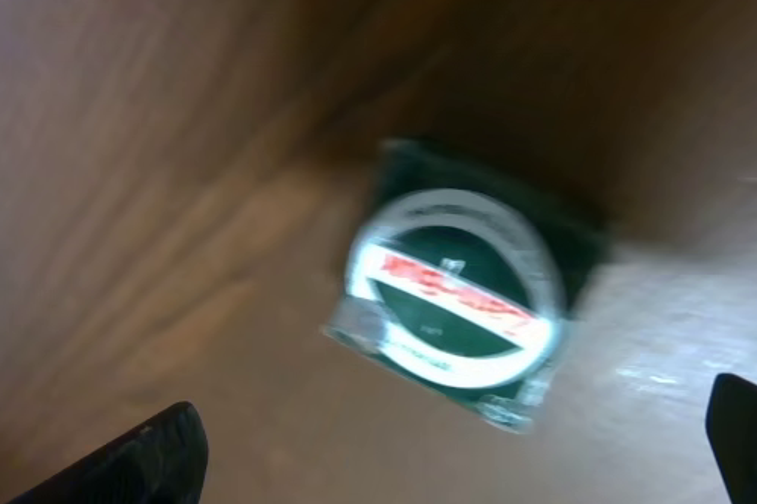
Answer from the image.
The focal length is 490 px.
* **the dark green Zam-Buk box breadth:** 6.1cm.
